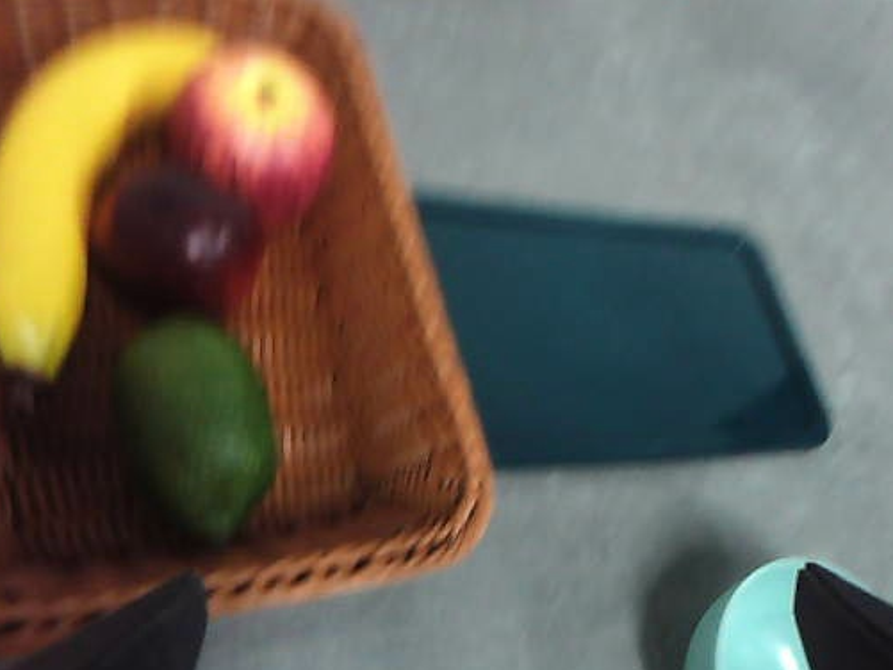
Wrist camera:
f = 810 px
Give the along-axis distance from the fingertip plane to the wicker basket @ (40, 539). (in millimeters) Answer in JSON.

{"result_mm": 149}

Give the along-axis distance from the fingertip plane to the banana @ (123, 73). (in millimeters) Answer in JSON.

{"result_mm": 255}

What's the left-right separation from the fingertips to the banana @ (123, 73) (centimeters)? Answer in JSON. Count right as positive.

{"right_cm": -15.7}

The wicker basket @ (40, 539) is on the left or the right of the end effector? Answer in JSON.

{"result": "left"}

